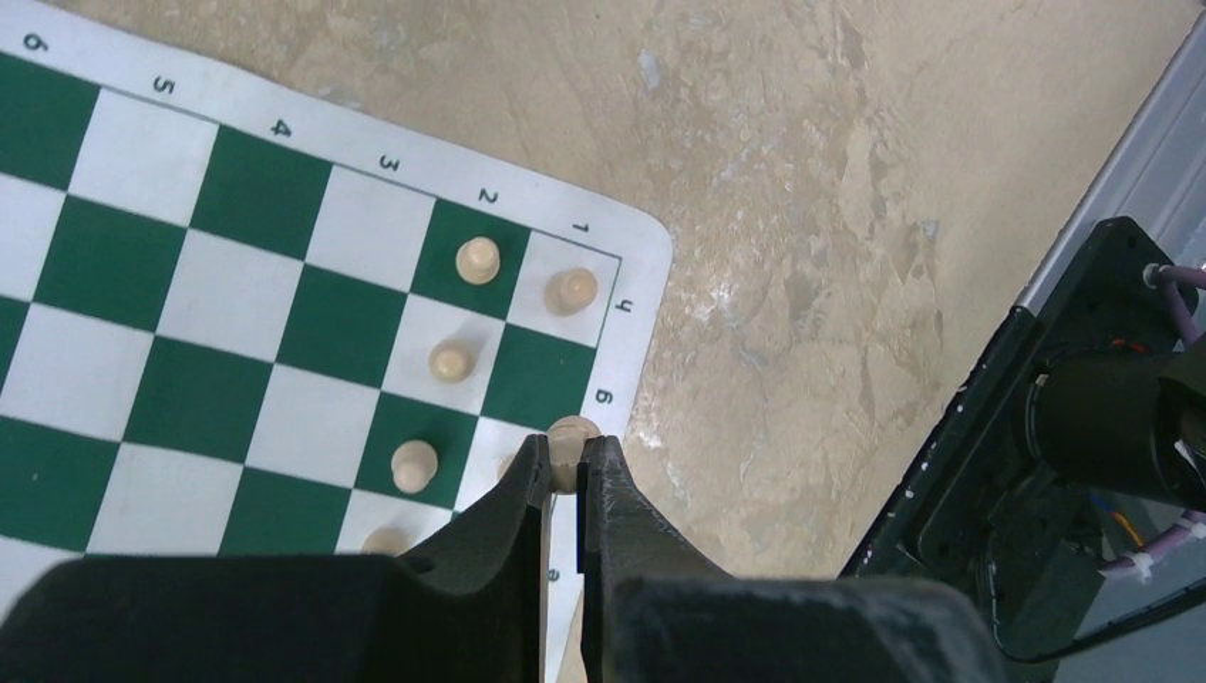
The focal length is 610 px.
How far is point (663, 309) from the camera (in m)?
0.251
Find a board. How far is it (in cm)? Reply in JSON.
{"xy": [236, 224], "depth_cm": 20.9}
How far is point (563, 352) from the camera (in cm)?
23.9
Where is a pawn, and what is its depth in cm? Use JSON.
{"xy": [571, 290], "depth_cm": 23.6}
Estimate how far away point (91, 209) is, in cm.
19.8
